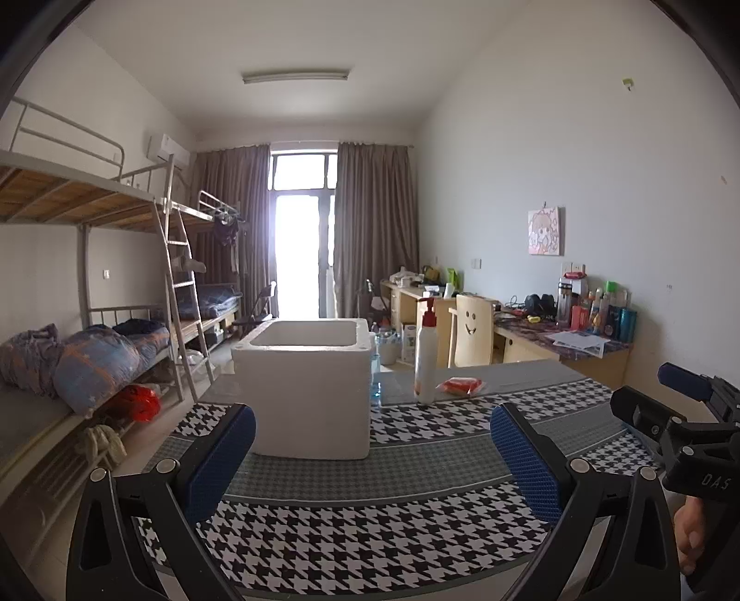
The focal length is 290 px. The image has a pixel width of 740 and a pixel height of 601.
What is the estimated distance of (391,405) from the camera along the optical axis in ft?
1.683

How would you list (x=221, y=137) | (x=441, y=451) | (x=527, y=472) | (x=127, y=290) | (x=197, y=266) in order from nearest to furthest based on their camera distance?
(x=527, y=472) → (x=441, y=451) → (x=197, y=266) → (x=127, y=290) → (x=221, y=137)

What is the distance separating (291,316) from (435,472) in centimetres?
386.7

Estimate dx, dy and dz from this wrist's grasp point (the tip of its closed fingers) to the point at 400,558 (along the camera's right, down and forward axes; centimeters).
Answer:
(2.6, 18.6, 6.8)

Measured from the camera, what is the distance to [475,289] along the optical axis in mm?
2419

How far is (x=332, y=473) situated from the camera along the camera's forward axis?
0.325m

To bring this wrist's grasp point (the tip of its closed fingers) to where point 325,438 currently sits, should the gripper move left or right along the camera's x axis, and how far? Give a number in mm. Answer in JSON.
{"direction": "left", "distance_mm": 60}

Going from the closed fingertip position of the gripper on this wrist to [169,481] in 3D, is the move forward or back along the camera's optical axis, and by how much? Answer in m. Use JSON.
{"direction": "back", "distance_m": 0.076}

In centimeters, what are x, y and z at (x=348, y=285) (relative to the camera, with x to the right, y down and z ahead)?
(-31.8, -50.3, 384.8)

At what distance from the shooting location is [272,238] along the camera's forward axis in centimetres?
361.0

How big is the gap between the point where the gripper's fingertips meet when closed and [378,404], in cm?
40.3

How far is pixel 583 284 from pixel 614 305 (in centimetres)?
22.8

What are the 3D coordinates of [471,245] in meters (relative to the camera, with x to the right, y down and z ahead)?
(0.909, -0.705, 2.443)

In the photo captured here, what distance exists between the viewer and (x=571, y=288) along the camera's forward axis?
1.143 metres

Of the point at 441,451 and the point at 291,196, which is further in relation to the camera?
the point at 291,196

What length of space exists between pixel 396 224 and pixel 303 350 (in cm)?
380.2

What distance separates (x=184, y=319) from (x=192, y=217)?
106.4 cm

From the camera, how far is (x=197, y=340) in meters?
2.460

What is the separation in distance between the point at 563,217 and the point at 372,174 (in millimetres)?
2974

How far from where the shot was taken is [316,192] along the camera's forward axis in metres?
3.694

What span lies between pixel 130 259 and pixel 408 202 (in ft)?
11.880

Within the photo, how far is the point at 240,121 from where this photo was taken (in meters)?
2.923

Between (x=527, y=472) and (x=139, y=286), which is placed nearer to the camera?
(x=527, y=472)

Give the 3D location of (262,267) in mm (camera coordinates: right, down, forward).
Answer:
(-1478, -731, 3608)

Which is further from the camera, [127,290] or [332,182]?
[332,182]

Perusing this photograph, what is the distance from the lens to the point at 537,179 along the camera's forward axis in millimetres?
1445

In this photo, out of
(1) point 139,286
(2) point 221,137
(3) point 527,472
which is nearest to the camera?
(3) point 527,472
